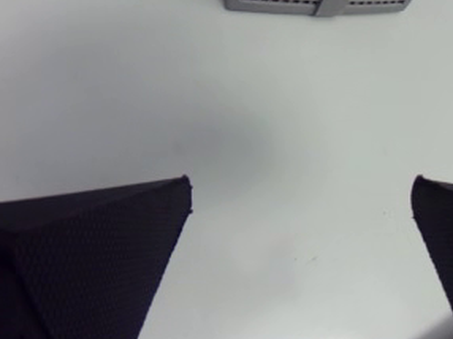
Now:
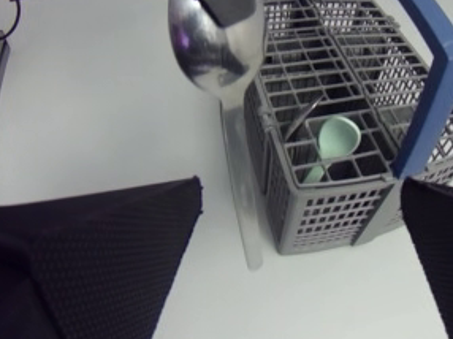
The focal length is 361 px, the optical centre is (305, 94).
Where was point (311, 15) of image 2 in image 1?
out of view
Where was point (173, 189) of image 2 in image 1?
on the gripper
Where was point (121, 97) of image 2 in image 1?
out of view
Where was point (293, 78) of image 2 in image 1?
out of view
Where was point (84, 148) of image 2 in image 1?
out of view
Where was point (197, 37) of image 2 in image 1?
out of view
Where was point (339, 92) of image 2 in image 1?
out of view
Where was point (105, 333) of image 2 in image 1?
on the gripper
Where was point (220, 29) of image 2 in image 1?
out of view
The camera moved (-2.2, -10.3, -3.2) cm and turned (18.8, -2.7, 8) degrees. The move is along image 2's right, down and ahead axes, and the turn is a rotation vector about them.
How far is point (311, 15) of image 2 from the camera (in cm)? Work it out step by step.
Same point in image 1: out of view, so can't triangulate
Depth ≈ 33.1 cm
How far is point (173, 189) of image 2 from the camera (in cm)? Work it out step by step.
Same point in image 1: it moves with the camera, so can't triangulate
Depth ≈ 8.6 cm
